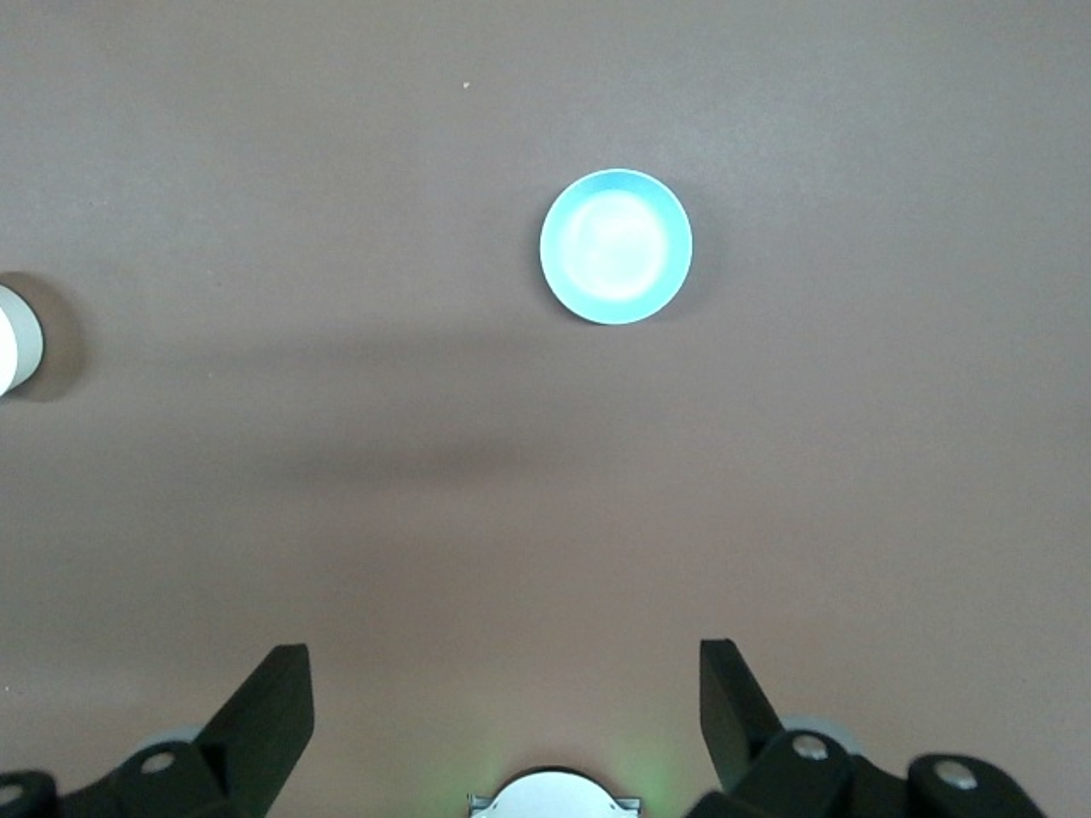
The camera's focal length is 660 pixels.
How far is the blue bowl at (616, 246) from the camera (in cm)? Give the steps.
Physical span ≈ 12.5 cm
Edge pixels: (616, 169), (616, 324)
Span in pixels = 324 - 169 = 155 px
Depth = focal length × physical span / span in pixels = 660 × 12.5 / 155 = 53.2 cm
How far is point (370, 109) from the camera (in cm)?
53.9
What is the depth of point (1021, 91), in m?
0.510
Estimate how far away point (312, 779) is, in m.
0.724
